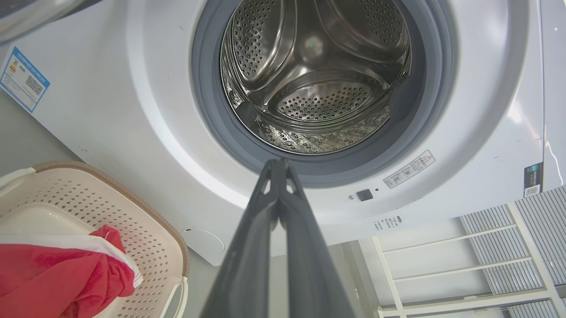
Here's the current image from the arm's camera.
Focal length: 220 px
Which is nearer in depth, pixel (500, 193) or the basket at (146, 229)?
Pixel (500, 193)
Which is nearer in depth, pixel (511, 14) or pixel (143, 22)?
Pixel (511, 14)
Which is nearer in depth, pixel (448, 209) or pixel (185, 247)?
Pixel (448, 209)
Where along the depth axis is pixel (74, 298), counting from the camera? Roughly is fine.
About 0.27 m
